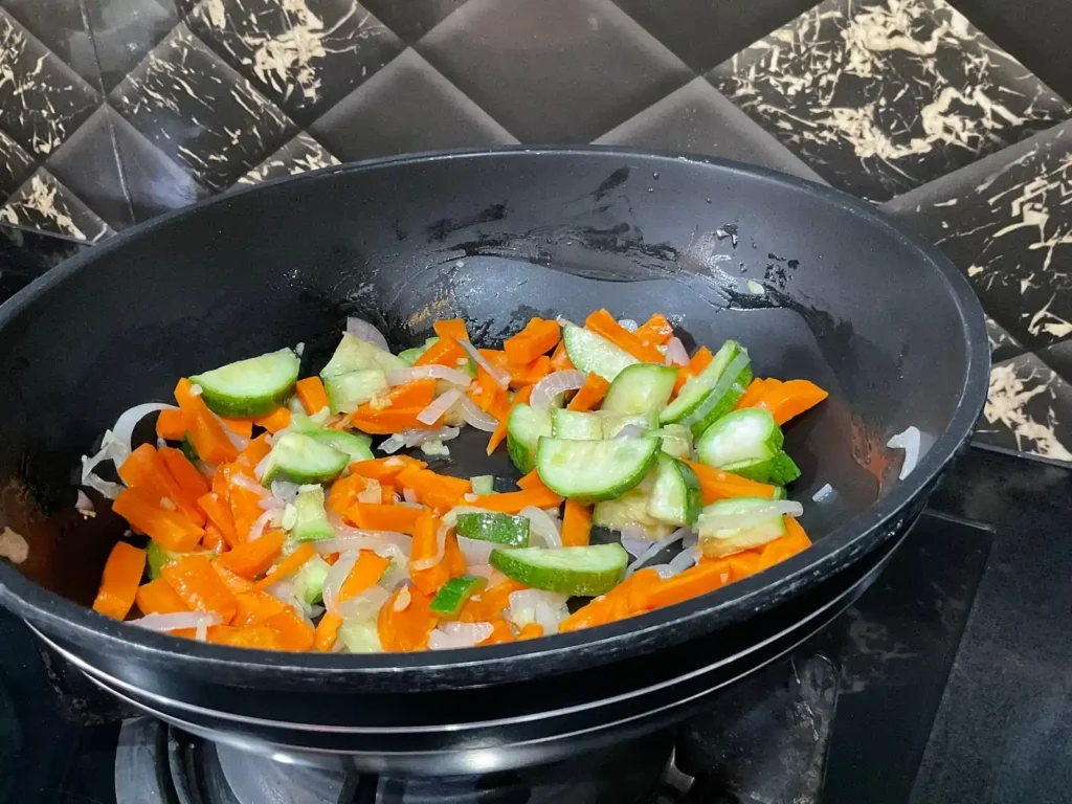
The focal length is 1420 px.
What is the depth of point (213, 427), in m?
0.436
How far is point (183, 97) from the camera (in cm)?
54.5
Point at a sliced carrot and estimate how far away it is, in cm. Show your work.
Position in the image: (727, 485)
Opposite edges: (685, 462), (773, 495)
Apparent span = √((773 - 685)² + (495 - 462)²) = 94 px
True span ≈ 2.7 cm
Distance from the camera = focal length × true span / apparent span = 1420 × 2.7 / 94 = 40.8 cm
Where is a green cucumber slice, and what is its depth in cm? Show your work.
Position in the image: (565, 567)
Opposite edges: (491, 565), (624, 570)
Apparent span = √((624 - 491)² + (570 - 565)²) = 133 px
True span ≈ 3.5 cm
Distance from the camera = focal length × true span / apparent span = 1420 × 3.5 / 133 = 37.4 cm
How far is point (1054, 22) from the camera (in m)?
0.421
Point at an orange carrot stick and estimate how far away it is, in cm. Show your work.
Position in the image: (120, 580)
Opposite edges: (109, 617), (131, 545)
Apparent span = √((131 - 109)² + (617 - 545)²) = 75 px
True span ≈ 2.0 cm
Distance from the camera = focal length × true span / apparent span = 1420 × 2.0 / 75 = 37.9 cm
